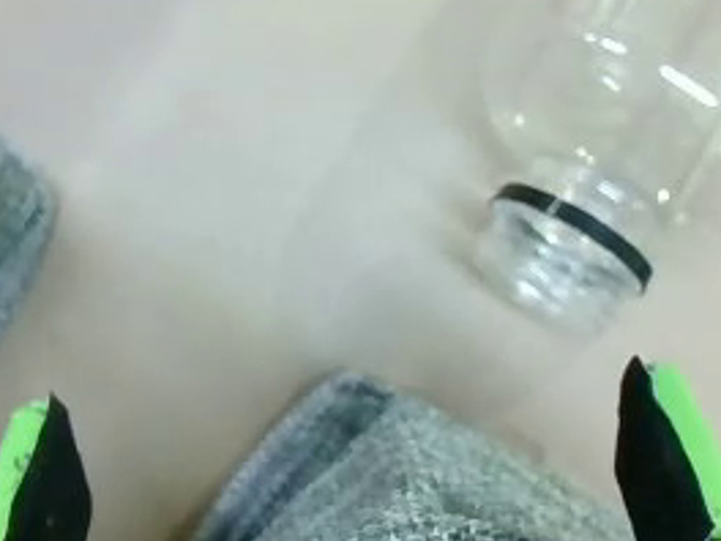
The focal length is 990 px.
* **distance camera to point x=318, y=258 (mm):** 257
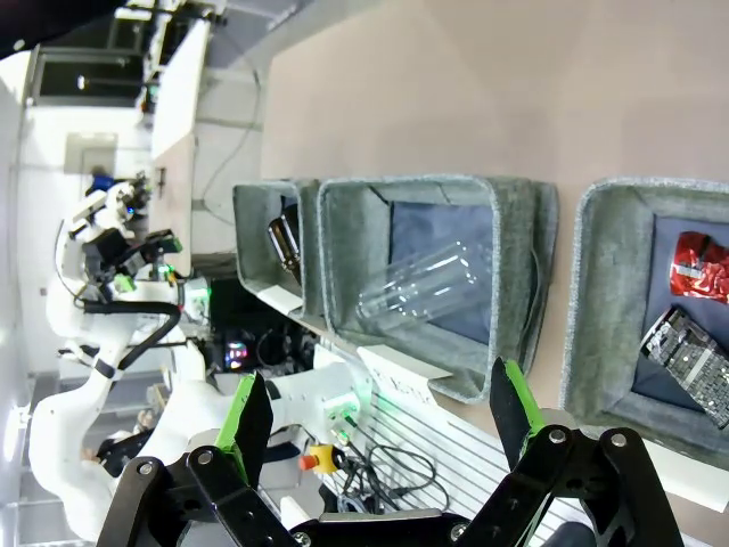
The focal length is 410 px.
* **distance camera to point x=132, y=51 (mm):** 4334
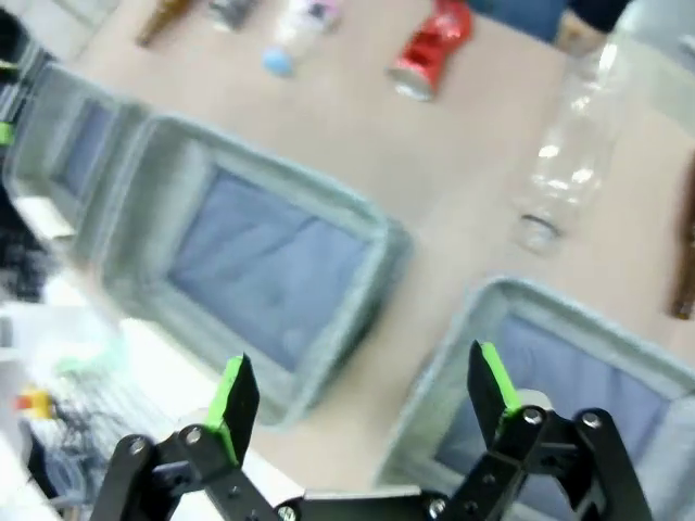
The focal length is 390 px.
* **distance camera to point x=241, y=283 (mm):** 434
